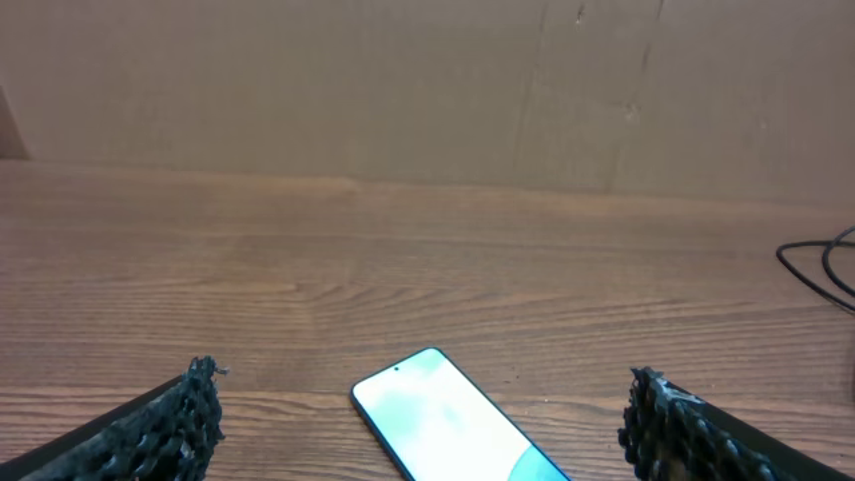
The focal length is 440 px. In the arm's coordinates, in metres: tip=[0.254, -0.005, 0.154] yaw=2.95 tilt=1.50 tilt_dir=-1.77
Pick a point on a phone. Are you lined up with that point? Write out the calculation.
Phone: pixel (454, 421)
Spot straight below the gripper: below the image
Offset right in the image: about 0.032 m
Offset up in the image: about 0.115 m
Image right, in the arm's axes = (cos(yaw), sin(yaw)) = (cos(2.95), sin(2.95)) = (-0.982, 0.190)
Image up, in the arm's axes = (-sin(yaw), cos(yaw)) = (-0.190, -0.982)
Move = offset right * image right + offset up * image up = 0.032 * (-0.982, 0.190) + 0.115 * (-0.190, -0.982) = (-0.053, -0.107) m
Target = tip + move = (0.254, -0.005) + (-0.053, -0.107) = (0.201, -0.112) m
Distance to move = sqrt((-0.053)^2 + (-0.107)^2) = 0.119 m
Lined up (within 0.02 m)? 0.119 >= 0.02, so no
